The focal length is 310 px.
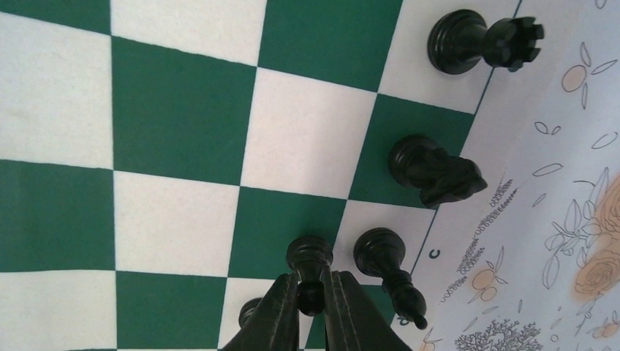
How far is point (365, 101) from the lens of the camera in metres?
0.10

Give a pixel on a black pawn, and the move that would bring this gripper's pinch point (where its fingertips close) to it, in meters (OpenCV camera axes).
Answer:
(308,253), offset (-0.003, -0.008, 0.013)

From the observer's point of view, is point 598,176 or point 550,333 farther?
point 550,333

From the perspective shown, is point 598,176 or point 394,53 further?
point 598,176

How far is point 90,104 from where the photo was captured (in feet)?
0.28

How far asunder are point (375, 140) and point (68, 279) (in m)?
0.11

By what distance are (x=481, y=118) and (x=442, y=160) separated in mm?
31

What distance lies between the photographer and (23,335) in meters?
0.11

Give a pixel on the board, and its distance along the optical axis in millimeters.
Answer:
(175,110), 89 millimeters

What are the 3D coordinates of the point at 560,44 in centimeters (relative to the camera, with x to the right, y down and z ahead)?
(8.2, -4.4, 10.2)

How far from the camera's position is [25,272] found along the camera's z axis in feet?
0.33

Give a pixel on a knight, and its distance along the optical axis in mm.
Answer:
(432, 170), 91 mm

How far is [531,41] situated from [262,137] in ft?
0.24

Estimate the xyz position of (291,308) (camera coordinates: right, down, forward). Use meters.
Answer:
(-0.005, 0.030, 0.071)

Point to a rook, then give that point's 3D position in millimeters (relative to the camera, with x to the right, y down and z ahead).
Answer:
(476,43), at (42, -34, 79)

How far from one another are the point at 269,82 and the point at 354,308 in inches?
2.51

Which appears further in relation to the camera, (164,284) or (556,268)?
(556,268)

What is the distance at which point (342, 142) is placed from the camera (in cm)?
10.2

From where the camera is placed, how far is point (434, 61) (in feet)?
0.30

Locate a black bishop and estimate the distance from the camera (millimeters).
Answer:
(384, 254), 110 millimeters

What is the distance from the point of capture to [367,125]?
101 millimetres

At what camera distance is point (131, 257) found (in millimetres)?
104
